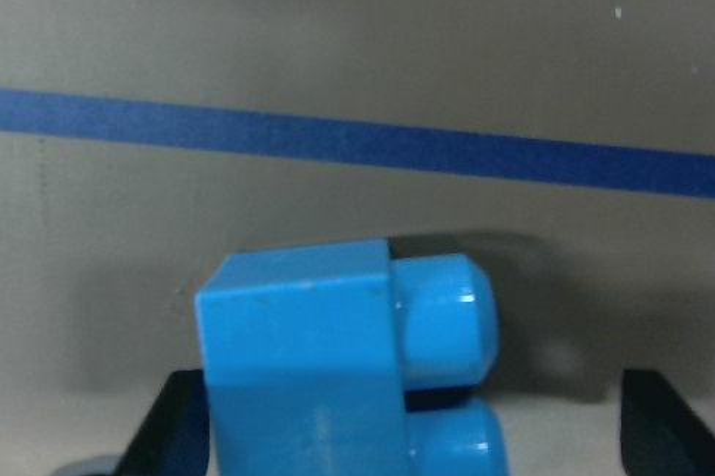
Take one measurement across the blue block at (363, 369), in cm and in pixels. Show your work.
Real span ≈ 5.7 cm
Edges: (206, 380), (493, 360)
Span in the image = sqrt((493 - 206)^2 + (380 - 360)^2) = 288 px
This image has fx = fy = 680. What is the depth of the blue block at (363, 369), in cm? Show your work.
Depth = focal length * real span / span in the image = 680 * 5.7 / 288 = 13.5 cm
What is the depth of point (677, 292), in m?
0.160
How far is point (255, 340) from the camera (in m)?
0.130
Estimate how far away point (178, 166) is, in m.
0.159
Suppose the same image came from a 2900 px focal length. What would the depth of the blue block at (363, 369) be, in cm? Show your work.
Depth = focal length * real span / span in the image = 2900 * 5.7 / 288 = 57.4 cm
